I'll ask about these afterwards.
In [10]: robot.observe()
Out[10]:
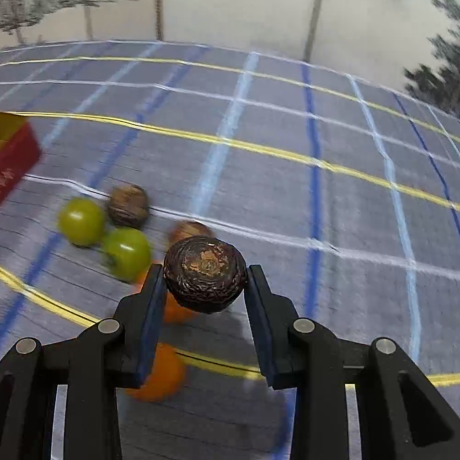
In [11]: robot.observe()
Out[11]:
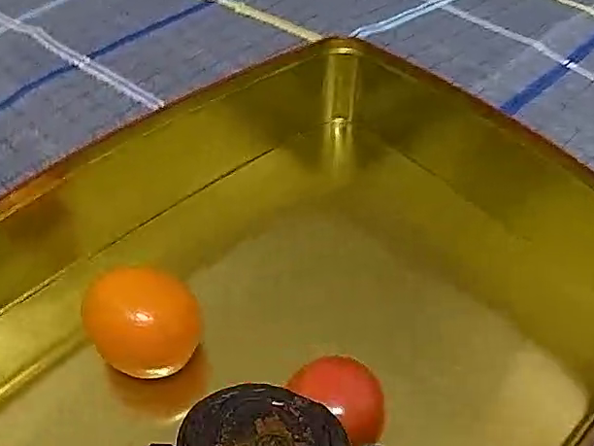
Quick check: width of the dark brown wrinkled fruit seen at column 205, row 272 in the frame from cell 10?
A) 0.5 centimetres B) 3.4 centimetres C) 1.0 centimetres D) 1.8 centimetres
B) 3.4 centimetres
